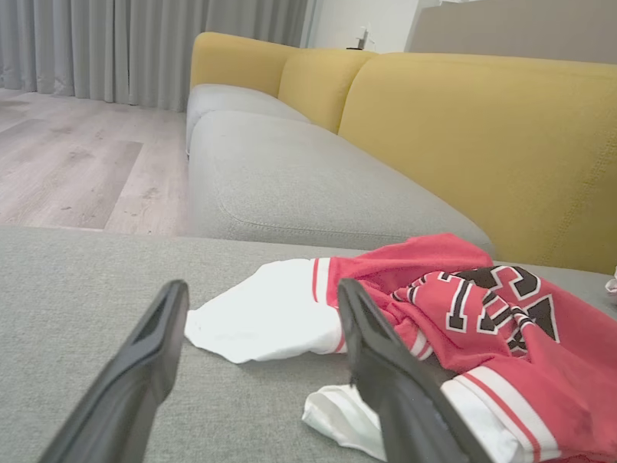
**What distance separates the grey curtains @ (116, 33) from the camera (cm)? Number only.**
301

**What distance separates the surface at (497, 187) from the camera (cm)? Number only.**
85

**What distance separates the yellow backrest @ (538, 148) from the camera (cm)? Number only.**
77

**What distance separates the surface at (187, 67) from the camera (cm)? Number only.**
327

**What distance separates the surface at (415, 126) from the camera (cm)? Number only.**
116

